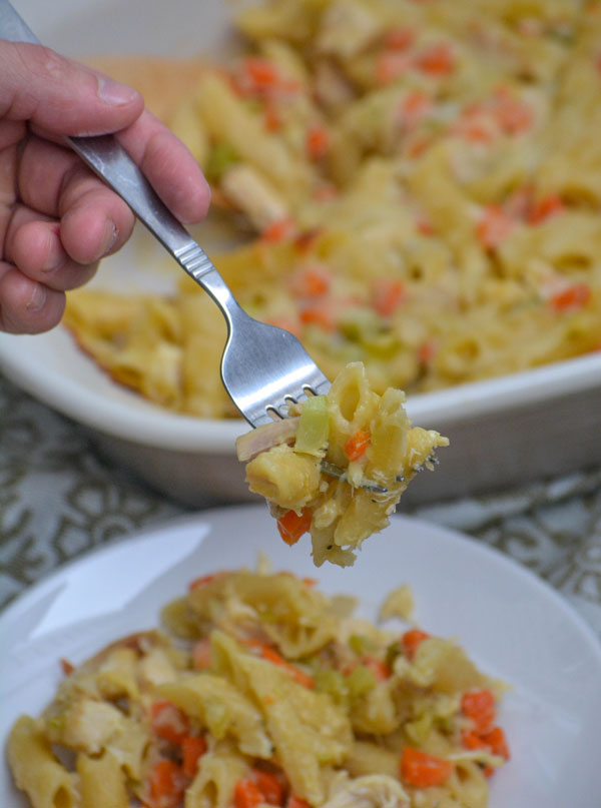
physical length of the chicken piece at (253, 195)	3.1cm
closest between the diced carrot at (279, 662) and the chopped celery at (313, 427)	the chopped celery
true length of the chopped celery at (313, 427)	1.4cm
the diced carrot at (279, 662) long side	2.3cm
